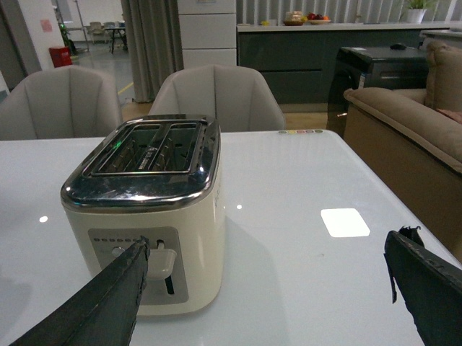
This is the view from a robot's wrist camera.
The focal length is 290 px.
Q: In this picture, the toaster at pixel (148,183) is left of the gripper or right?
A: left
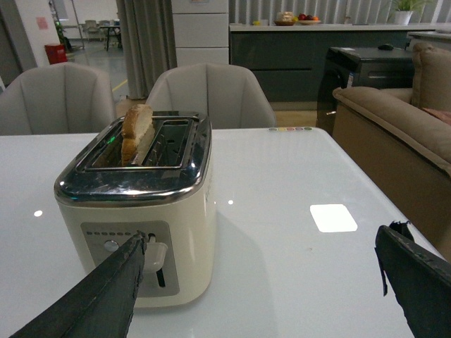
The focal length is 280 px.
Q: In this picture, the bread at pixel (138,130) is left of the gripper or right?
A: left
